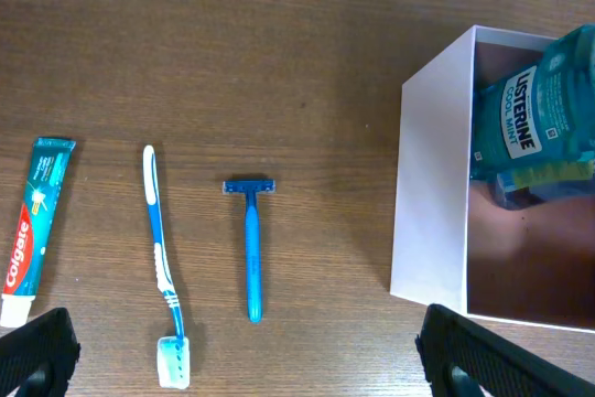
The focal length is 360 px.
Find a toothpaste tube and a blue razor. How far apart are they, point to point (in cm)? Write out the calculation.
Toothpaste tube: at (53, 149), depth ≈ 28.3 cm
Blue razor: at (256, 186), depth ≈ 29.4 cm
Difference in the image plane ≈ 16.4 cm
Depth difference = 29.4 − 28.3 = 1.1 cm
Straight-line distance = √(difference in the image plane² + depth difference²) = √(16.4² + 1.1²) = 16.4 cm
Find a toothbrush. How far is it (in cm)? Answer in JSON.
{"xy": [173, 345], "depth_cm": 27.2}
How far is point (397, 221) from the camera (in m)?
0.309
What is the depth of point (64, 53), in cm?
30.5
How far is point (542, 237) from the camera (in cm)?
32.1
